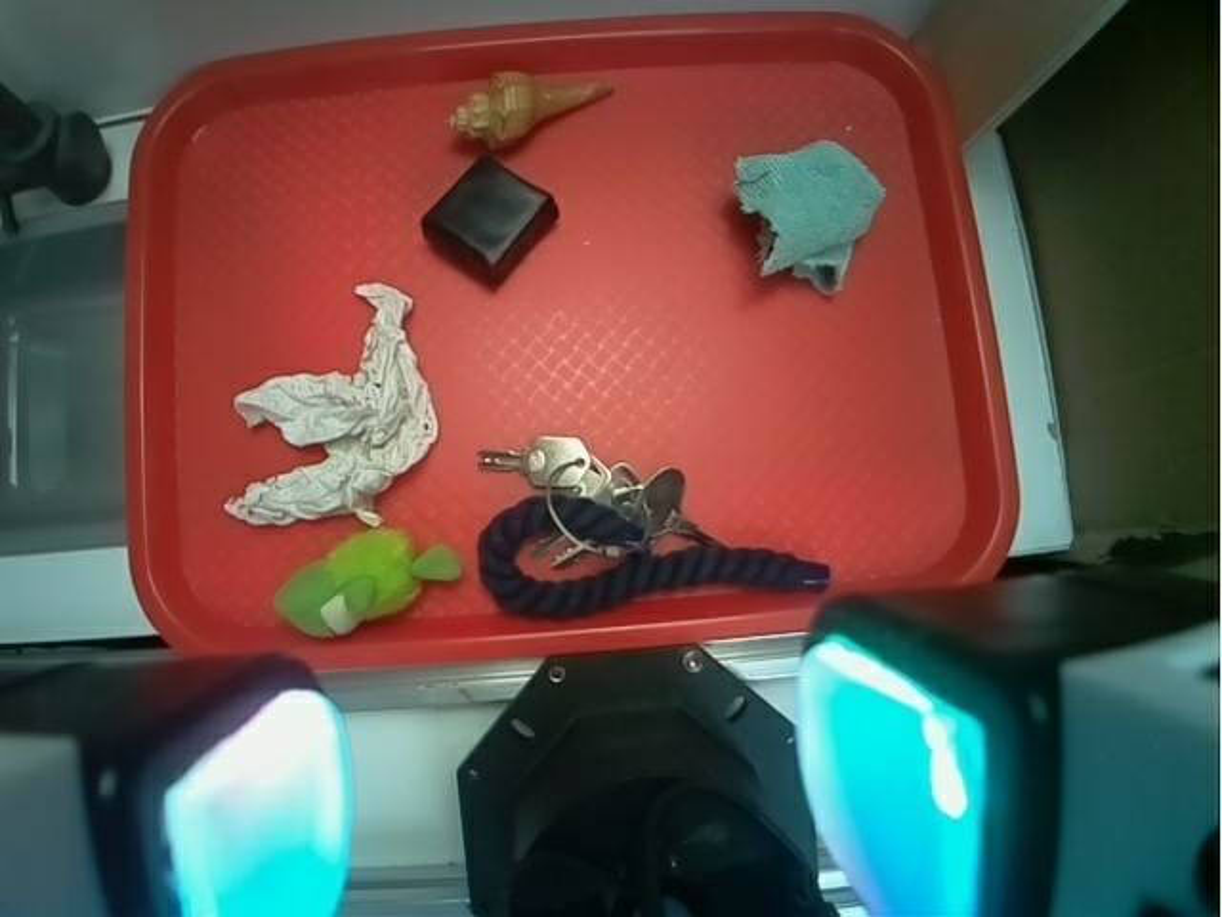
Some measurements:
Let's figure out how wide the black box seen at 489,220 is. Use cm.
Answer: The black box seen at 489,220: about 4.3 centimeters.
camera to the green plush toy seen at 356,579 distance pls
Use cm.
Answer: About 26.8 centimeters from the camera.
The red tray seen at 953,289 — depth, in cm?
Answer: It's roughly 29.6 centimeters from the lens.
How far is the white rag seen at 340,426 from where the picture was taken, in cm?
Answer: Looks like 27.4 centimeters.
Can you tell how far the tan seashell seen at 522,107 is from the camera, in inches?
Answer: I'd estimate 11.3 inches.
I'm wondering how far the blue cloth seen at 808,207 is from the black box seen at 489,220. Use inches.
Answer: Close to 5.5 inches.
